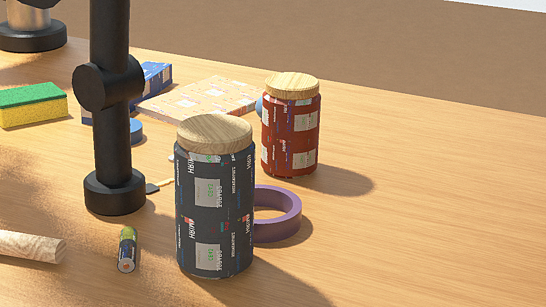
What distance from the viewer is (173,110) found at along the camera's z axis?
3.932 ft

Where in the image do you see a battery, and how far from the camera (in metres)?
(127, 250), 0.819 metres

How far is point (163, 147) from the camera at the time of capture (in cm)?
110.1

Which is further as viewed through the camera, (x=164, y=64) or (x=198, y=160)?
(x=164, y=64)

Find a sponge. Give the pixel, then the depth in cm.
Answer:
(31, 105), 115.6 cm

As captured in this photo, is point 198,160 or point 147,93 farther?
point 147,93

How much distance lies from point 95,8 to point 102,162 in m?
0.177

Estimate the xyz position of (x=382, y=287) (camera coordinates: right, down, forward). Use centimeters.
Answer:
(10.9, 13.3, 80.3)

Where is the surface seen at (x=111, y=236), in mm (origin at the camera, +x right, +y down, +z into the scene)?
(-176, 90, 880)

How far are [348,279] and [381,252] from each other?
0.067 m

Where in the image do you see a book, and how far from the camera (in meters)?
(202,100), 1.240 meters

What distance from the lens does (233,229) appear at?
783 millimetres

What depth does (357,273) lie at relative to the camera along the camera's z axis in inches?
32.47

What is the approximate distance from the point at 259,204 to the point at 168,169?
0.497 feet

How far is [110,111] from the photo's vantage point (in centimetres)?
88.0

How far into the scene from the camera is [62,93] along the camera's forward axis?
3.874 ft

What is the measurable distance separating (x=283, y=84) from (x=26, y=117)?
405 millimetres

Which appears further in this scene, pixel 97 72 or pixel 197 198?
pixel 97 72

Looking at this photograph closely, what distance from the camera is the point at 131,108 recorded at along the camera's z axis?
1.214m

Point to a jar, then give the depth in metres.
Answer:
(290, 125), 0.987 metres

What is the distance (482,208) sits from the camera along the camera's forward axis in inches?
37.91
